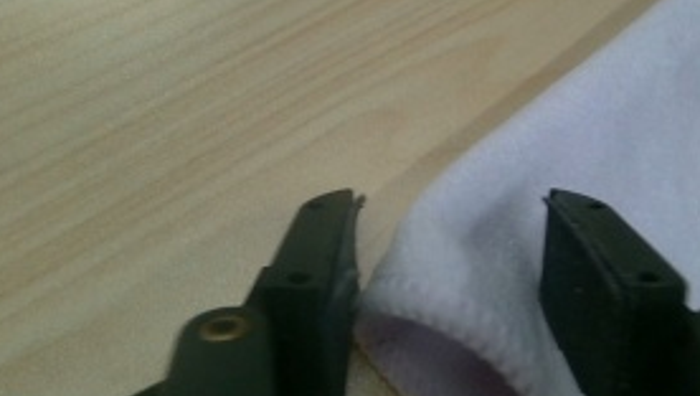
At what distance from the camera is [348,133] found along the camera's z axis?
5.13 inches

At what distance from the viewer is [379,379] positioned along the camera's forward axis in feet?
0.295

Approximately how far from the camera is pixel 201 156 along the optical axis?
0.405ft

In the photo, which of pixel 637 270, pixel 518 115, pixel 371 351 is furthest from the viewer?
pixel 518 115

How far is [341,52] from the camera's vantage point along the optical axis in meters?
0.142

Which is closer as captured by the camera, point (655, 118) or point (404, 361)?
point (404, 361)

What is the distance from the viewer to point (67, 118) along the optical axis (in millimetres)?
124

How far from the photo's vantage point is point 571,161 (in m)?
0.123

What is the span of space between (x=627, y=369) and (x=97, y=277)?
9.4cm

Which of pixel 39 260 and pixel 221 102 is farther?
pixel 221 102

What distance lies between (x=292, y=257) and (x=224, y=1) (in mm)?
91

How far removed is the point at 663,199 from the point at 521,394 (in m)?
0.068

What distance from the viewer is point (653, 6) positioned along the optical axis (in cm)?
16.3

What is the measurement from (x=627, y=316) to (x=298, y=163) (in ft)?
0.255

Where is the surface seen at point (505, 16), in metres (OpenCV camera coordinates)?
(0.045, -0.052, 0.155)

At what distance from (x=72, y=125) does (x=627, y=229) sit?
11.2 centimetres

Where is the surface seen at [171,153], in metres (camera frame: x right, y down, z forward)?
(-0.038, -0.010, 0.123)

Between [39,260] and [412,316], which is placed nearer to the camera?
[412,316]

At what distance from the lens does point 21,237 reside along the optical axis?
4.39 inches

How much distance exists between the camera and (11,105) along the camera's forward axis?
0.124 meters

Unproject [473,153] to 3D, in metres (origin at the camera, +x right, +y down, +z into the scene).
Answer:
(0.027, -0.010, 0.118)

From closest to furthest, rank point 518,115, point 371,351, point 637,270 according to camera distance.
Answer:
1. point 637,270
2. point 371,351
3. point 518,115
